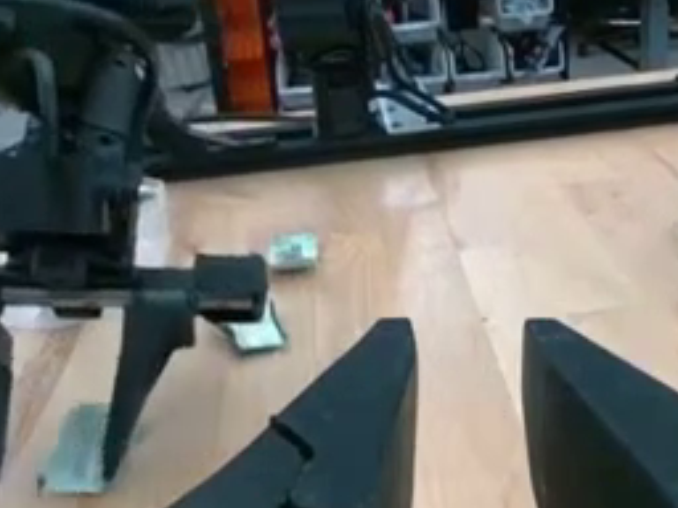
Prompt: What is the distance between the camera and the point at [120, 453]?
Response: Around 386 mm.

Prompt: Does the gap between the lens and the point at [618, 398] exceed 100 mm?
Response: no

Prompt: Determine whether the point at [634, 408] is positioned at a distance of less than 40 mm from the camera.
Response: no

Prompt: What's the distance to the point at [658, 33] from the camera position?
Response: 2693 mm or so.

